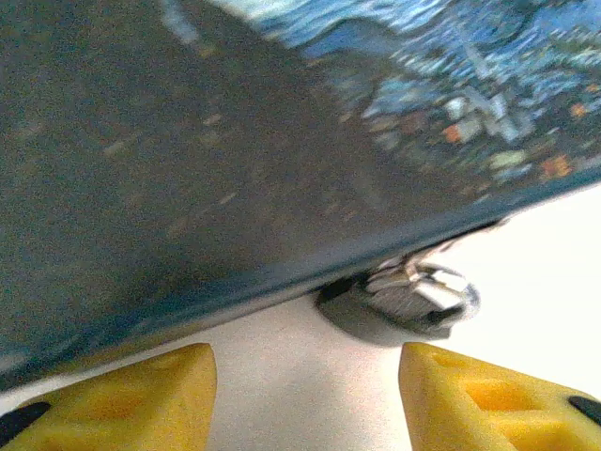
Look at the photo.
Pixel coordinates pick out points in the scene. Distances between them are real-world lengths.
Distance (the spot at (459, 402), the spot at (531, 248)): 0.13 meters
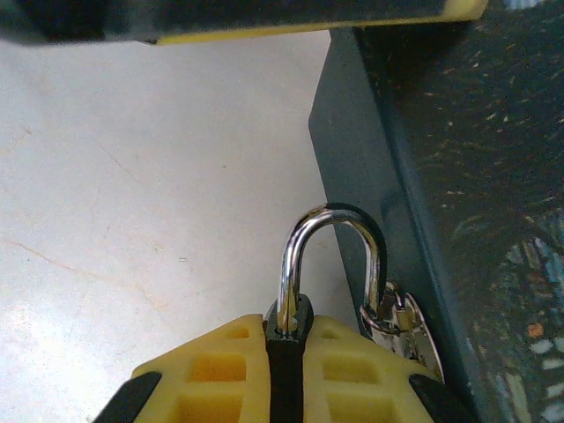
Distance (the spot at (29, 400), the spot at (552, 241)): 0.16 meters
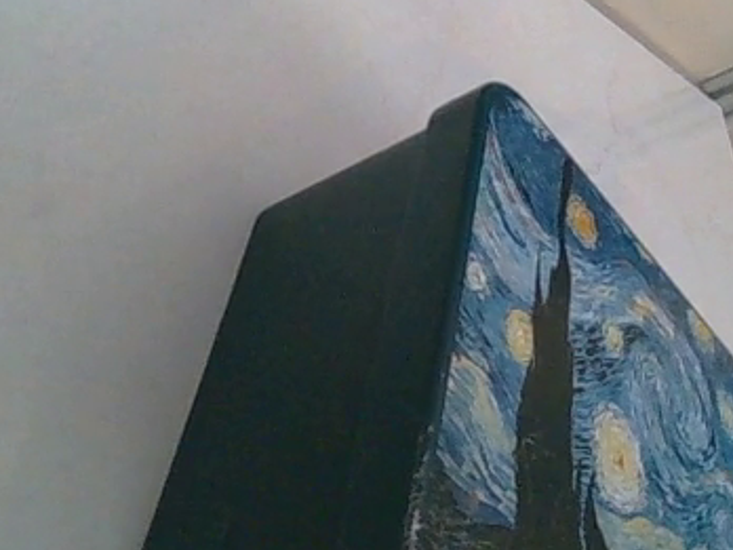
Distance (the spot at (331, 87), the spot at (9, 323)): 0.13 meters
